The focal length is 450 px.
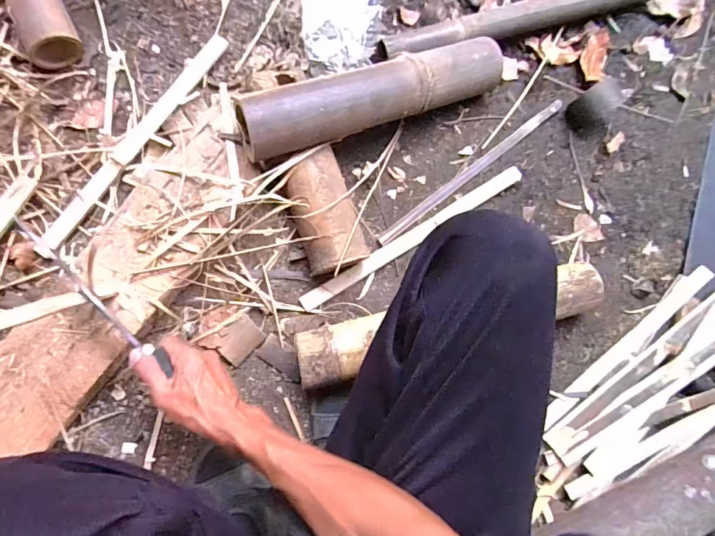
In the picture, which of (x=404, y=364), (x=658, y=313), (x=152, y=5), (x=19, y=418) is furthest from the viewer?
(x=658, y=313)

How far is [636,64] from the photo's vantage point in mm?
792

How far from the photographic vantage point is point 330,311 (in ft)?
2.12

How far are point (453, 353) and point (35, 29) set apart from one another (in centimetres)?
66.7

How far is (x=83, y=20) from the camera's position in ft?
2.10

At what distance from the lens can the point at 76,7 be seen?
0.65 metres

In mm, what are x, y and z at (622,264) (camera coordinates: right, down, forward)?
(438, -5, 757)

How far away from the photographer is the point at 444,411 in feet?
1.21

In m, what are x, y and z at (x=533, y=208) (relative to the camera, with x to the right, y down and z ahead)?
(0.282, -0.094, 0.730)

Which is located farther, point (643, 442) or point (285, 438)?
point (643, 442)

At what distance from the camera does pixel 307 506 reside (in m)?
0.37

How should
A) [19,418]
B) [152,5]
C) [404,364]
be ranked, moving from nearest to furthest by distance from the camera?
[404,364]
[19,418]
[152,5]

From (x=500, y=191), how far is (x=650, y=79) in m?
0.35

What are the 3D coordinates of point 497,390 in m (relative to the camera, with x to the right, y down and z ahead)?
(0.111, 0.098, 0.359)

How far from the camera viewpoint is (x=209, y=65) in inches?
25.20

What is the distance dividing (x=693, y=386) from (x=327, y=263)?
0.58 metres

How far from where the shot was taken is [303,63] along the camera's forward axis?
2.201 feet

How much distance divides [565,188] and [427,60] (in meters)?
0.31

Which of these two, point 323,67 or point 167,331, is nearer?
point 167,331

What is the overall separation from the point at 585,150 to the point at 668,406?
1.385 feet

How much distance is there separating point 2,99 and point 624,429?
1.00 meters

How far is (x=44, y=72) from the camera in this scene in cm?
62.0

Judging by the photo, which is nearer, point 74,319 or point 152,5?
point 74,319
